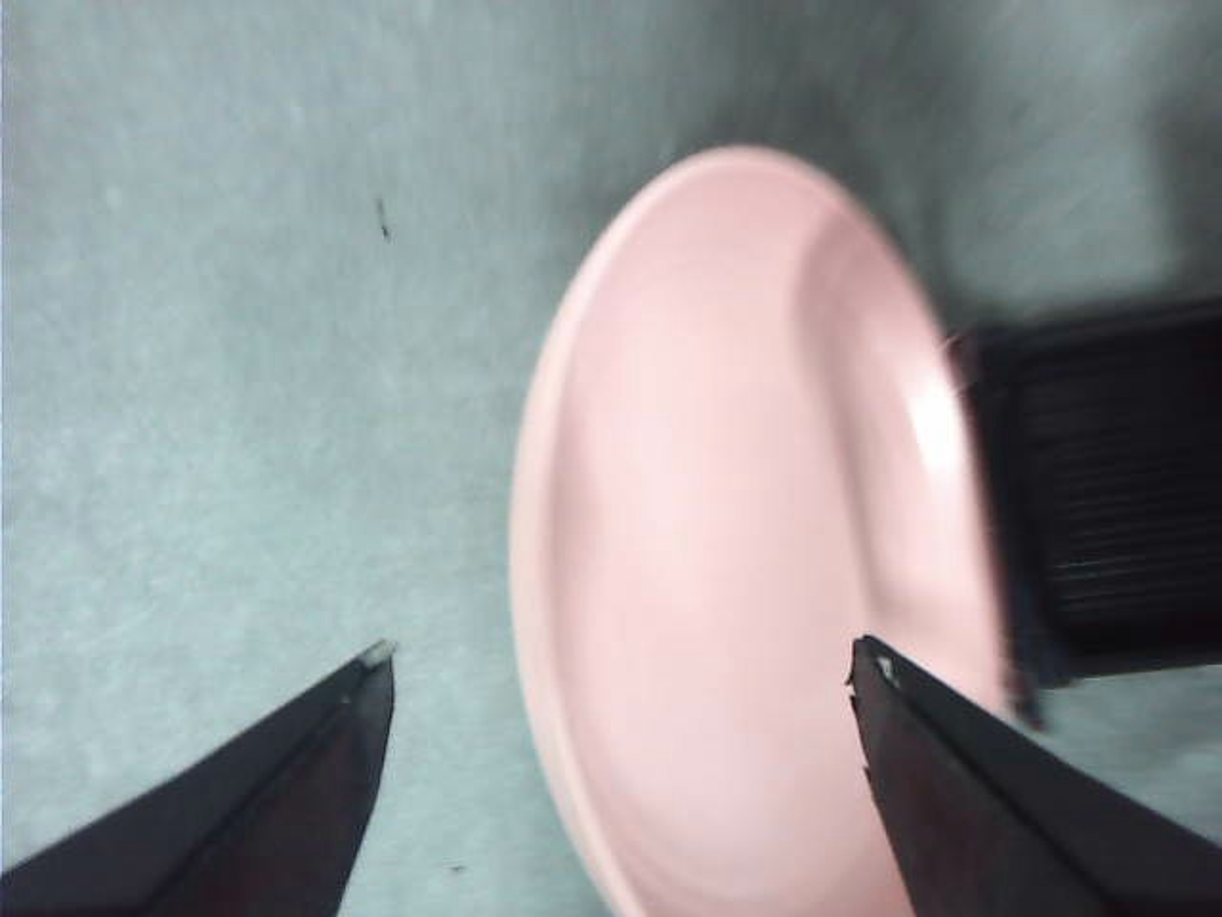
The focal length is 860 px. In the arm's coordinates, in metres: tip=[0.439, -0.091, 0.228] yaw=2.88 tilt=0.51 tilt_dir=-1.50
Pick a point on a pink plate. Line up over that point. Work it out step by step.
Pink plate: at (745, 533)
Spot straight below the gripper: (705, 617)
Gap right in the picture ≈ 0.011 m
Gap up in the picture ≈ 0.022 m
Picture right, in the arm's axes = (cos(yaw), sin(yaw)) = (cos(2.88), sin(2.88)) = (-0.966, 0.259)
Picture up, in the arm's axes = (-sin(yaw), cos(yaw)) = (-0.259, -0.966)
Move = gap right * picture right + gap up * picture up = 0.011 * (-0.966, 0.259) + 0.022 * (-0.259, -0.966) = (-0.016, -0.018) m
New position = tip + move = (0.439, -0.091) + (-0.016, -0.018) = (0.423, -0.109) m
Distance to move = sqrt((-0.016)^2 + (-0.018)^2) = 0.024 m
Lined up to begin with (within 0.02 m)? 0.024 >= 0.02, so no
